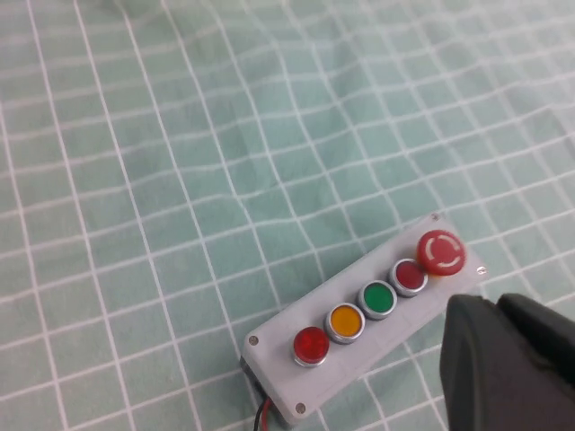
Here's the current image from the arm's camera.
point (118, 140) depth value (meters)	0.550
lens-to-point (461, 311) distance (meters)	0.109
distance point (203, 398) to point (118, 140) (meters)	0.268
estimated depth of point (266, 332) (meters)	0.408
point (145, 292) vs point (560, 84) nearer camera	point (145, 292)
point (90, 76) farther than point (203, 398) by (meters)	0.135
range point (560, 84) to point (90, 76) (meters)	0.540
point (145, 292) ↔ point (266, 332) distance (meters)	0.133
